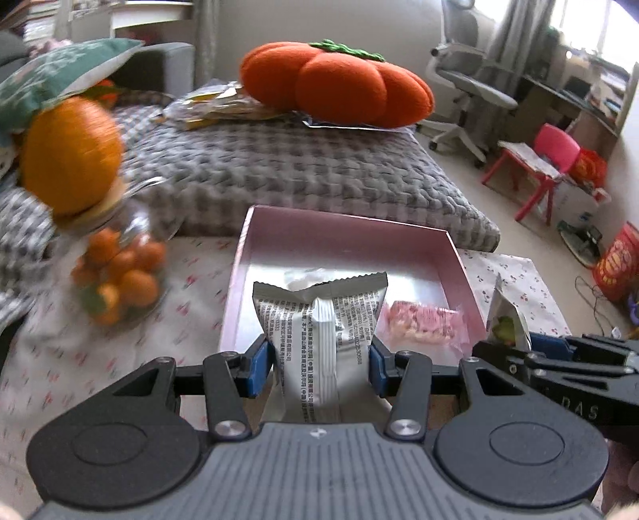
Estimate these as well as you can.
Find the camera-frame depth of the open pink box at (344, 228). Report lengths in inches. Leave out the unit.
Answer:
14.0
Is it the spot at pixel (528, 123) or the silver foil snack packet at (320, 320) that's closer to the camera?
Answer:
silver foil snack packet at (320, 320)
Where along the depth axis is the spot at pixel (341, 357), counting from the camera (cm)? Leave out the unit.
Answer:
12.7
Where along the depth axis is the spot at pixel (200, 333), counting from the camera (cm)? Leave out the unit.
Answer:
26.8
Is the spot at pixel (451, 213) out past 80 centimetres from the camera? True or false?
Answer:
false
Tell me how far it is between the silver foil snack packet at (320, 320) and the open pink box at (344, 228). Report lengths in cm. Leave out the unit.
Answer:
23.7
